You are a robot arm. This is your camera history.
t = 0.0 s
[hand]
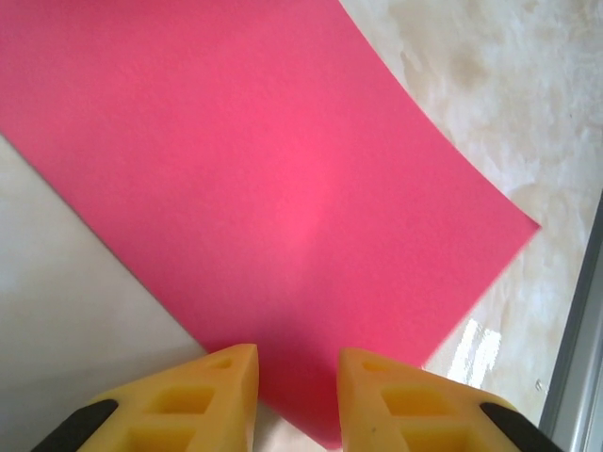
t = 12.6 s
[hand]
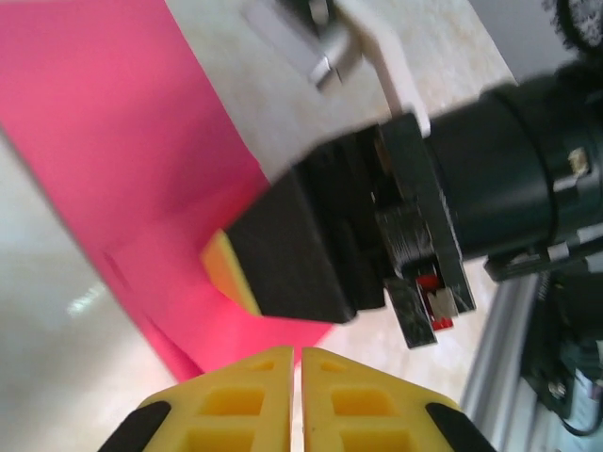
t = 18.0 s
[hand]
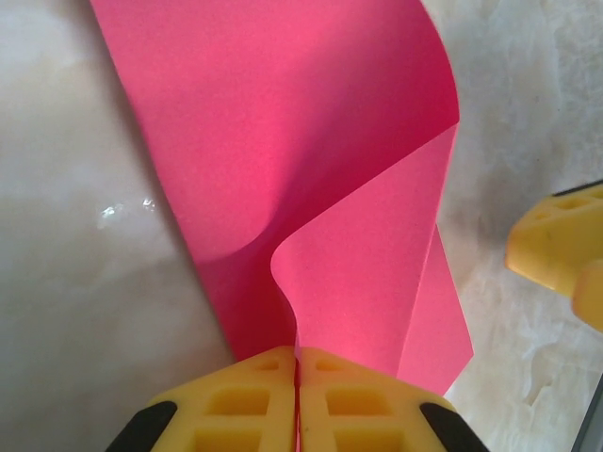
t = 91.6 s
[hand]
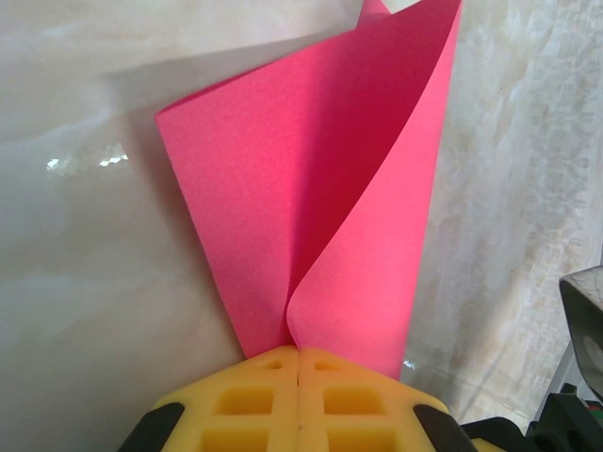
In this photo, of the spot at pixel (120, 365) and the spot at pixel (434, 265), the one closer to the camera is the spot at pixel (120, 365).
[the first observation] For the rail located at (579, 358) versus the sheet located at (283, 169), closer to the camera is the sheet.
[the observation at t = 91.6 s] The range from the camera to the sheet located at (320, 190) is 0.08 m.
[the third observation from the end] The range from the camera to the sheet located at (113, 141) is 0.16 m.
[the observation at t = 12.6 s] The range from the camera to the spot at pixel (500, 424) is 0.27 m.
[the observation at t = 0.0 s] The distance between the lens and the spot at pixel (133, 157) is 0.08 m.
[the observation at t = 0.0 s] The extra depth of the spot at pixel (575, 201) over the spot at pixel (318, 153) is 0.12 m.
